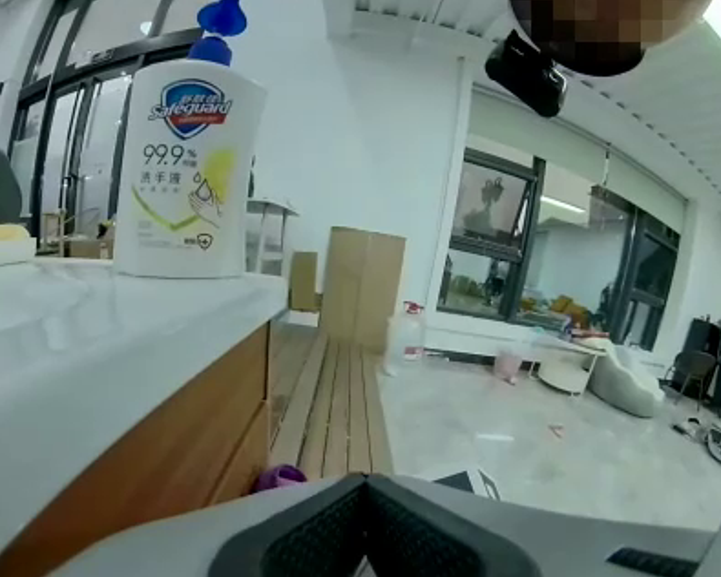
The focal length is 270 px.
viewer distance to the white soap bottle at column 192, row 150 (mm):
149
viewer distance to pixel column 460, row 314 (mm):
2440
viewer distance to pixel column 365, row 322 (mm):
2253
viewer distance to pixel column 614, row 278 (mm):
2635
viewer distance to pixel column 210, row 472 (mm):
111
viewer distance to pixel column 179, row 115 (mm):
141
